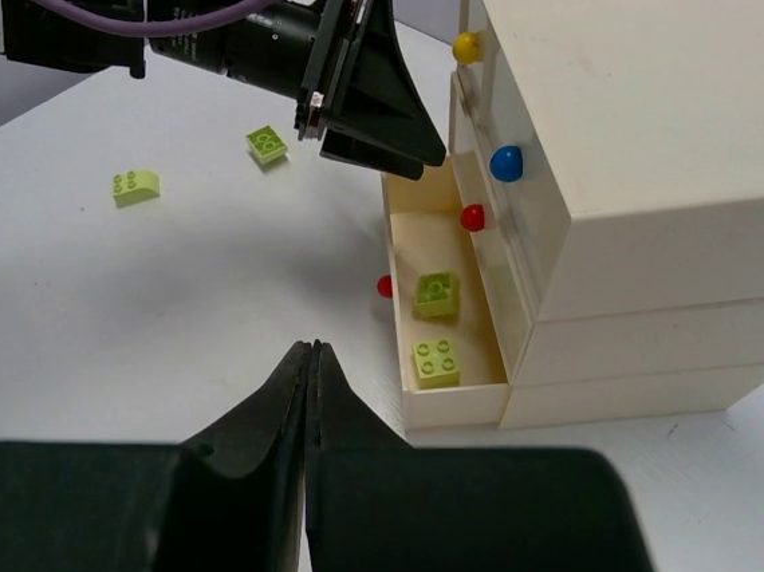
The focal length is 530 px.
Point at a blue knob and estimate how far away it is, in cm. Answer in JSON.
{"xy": [505, 162], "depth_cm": 27.2}
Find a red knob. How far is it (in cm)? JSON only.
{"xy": [473, 219], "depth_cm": 35.7}
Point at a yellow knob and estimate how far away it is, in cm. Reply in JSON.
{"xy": [467, 48], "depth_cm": 33.5}
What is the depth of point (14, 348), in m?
0.504
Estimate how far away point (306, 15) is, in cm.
31.5
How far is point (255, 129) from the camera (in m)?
0.639
